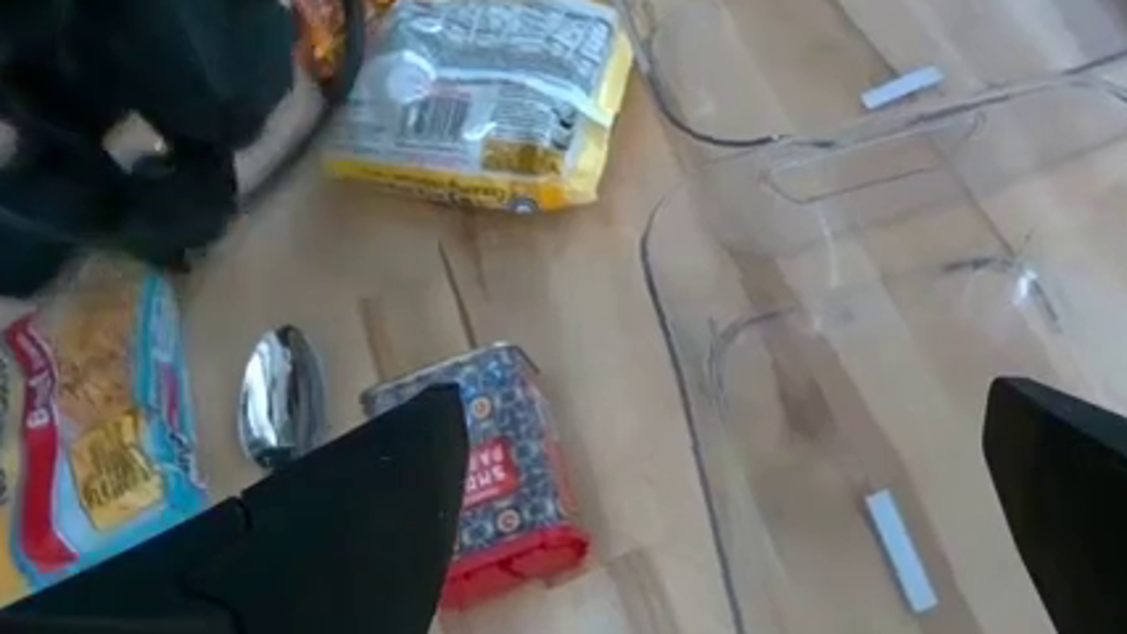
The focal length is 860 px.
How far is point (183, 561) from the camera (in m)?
0.06
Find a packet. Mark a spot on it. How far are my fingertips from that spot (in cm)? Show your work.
Where the fingertips would meet: at (749, 429), depth: about 10.9 cm
Packet: at (473, 125), depth: about 37.8 cm
Forward = object depth - fingertip depth = 37.8 - 10.9 = 26.9 cm
Right of the fingertips: about -9.5 cm
Down from the fingertips: about -8.7 cm
Distance = sqrt(forward^2 + right^2 + down^2) = sqrt(26.9^2 + (-9.5)^2 + (-8.7)^2) = 29.8 cm
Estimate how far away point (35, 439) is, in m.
0.34
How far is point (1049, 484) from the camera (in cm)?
10.1
